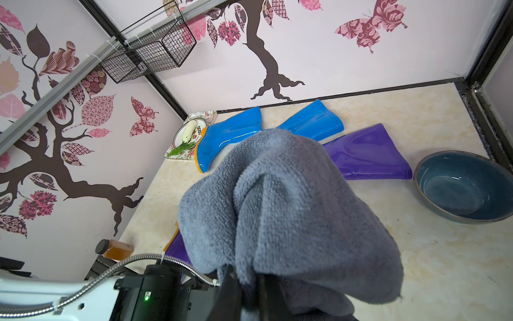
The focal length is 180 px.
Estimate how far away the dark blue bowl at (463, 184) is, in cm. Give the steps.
Real span ≈ 14.5 cm
Edges: (463, 151), (463, 222)
Span in pixels = 222 − 151 = 71 px
Depth = focal length × real span ÷ span in pixels = 180 × 14.5 ÷ 71 = 36.8 cm
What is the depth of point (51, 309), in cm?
21.3
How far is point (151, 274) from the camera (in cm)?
27.9
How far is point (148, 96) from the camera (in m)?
0.895
